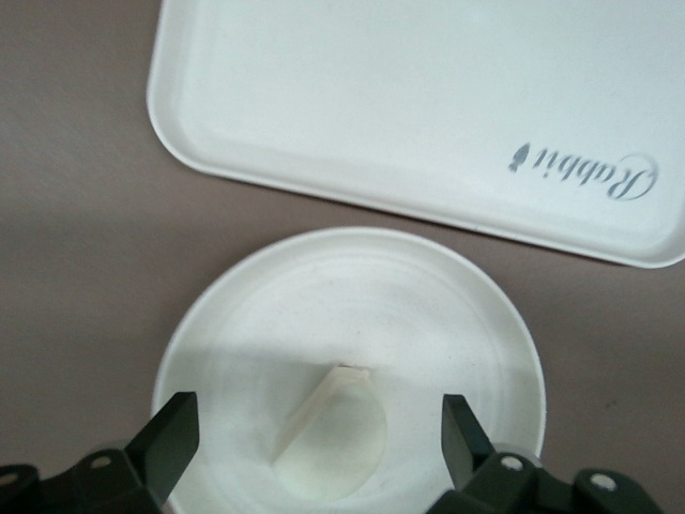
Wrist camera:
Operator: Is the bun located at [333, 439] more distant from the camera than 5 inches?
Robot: Yes.
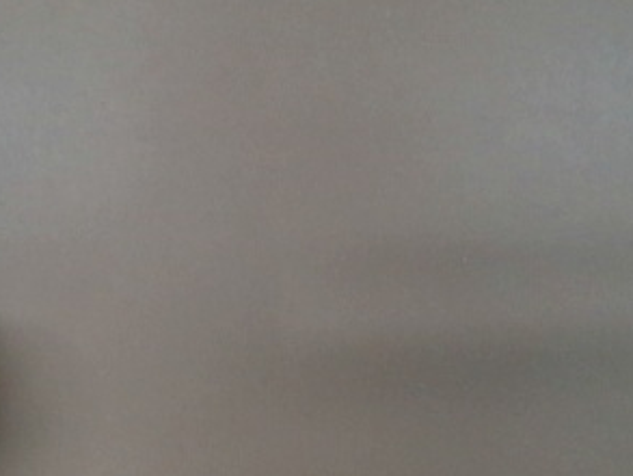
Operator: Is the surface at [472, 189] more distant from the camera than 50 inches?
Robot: No.
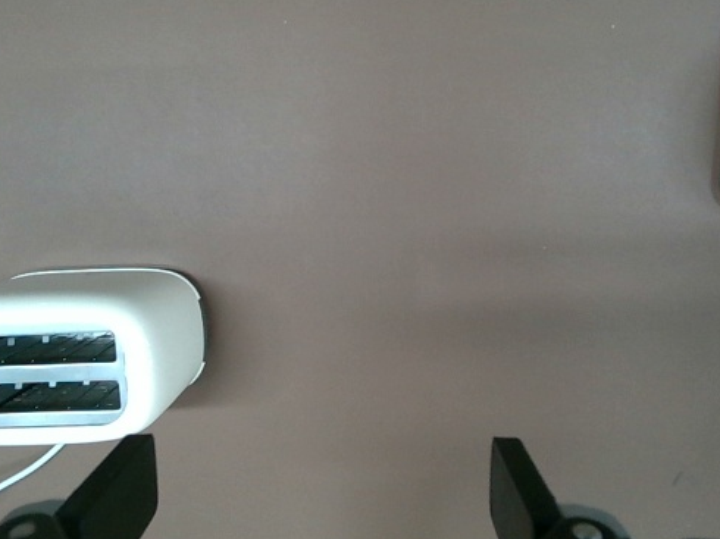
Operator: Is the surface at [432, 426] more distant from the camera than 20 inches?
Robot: Yes.
